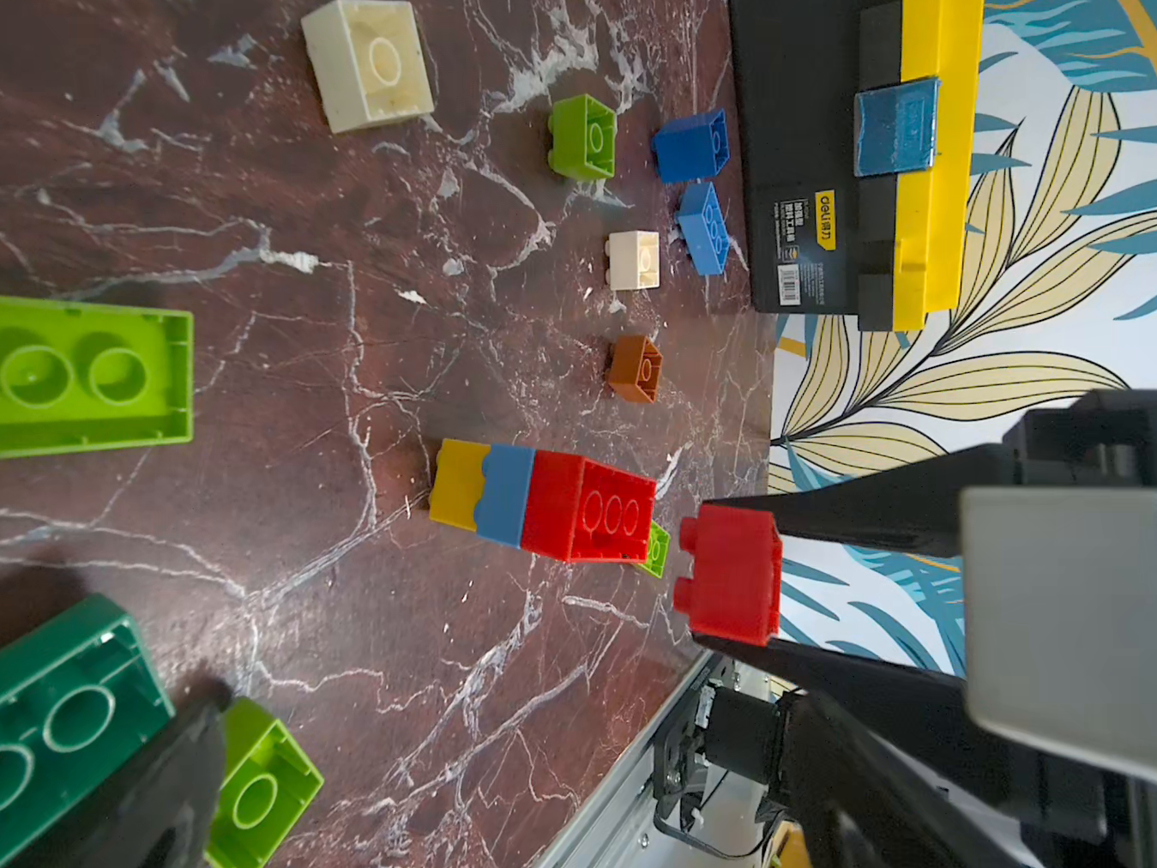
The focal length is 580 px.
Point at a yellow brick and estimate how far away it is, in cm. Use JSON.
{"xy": [459, 485], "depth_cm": 22.9}
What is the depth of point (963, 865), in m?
0.062
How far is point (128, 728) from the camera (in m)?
0.136
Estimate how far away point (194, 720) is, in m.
0.087
